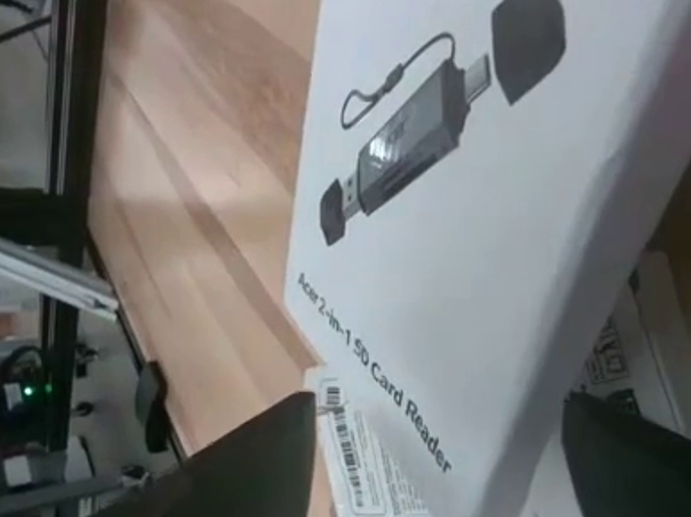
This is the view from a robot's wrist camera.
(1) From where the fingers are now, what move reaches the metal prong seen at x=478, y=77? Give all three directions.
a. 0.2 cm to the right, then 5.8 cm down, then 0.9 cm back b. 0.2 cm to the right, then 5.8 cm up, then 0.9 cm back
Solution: b
